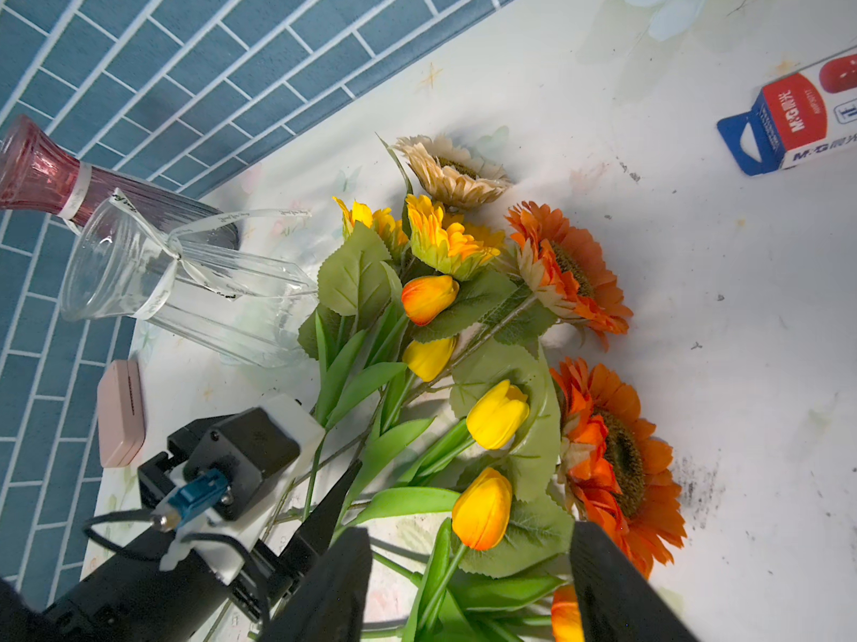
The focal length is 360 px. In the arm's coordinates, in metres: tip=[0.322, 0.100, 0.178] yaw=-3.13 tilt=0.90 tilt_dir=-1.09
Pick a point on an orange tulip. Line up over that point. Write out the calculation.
Orange tulip: pixel (428, 292)
Spot straight below the gripper: (569, 499)
Error right in the picture: about -0.093 m
Error up in the picture: about 0.127 m
Picture right, in the arm's axes = (cos(yaw), sin(yaw)) = (cos(-3.13), sin(-3.13)) = (-1.000, -0.012)
Picture up, in the arm's axes = (-sin(yaw), cos(yaw)) = (0.012, -1.000)
Move = error right * picture right + error up * picture up = -0.093 * (-1.000, -0.012) + 0.127 * (0.012, -1.000) = (0.095, -0.126) m
New position = tip + move = (0.322, 0.100) + (0.095, -0.126) = (0.417, -0.026) m
Distance to move = sqrt(0.095^2 + (-0.126)^2) = 0.158 m
Lined up before the move (within 0.02 m)? 0.158 >= 0.02, so no
